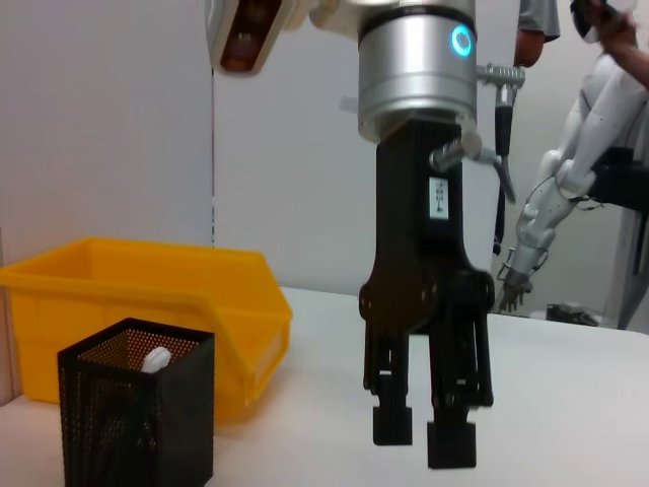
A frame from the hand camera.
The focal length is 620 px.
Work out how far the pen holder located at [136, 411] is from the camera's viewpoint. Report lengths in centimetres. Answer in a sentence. In camera coordinates, the pen holder located at [136, 411] has a depth of 37.0 cm.
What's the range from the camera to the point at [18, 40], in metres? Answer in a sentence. The point at [18, 40] is at a depth of 0.520 m.
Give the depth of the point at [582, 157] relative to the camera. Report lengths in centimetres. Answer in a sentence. The distance from the camera to the point at [582, 157] is 184.7 cm.
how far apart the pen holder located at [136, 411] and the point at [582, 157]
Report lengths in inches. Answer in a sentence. From the pen holder located at [136, 411] to the point at [582, 157] it is 69.4 in.
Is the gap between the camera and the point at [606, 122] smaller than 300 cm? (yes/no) Yes.
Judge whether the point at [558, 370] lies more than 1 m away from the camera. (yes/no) No.
